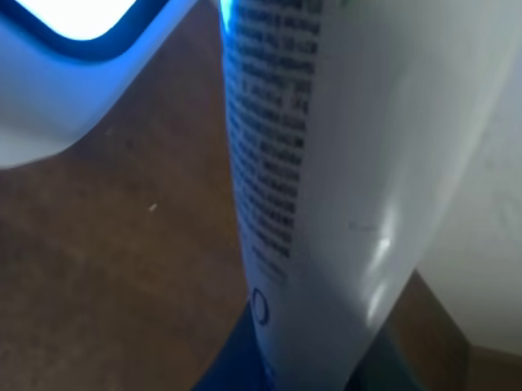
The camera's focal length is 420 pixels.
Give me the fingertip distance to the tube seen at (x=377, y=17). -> 6.9 centimeters
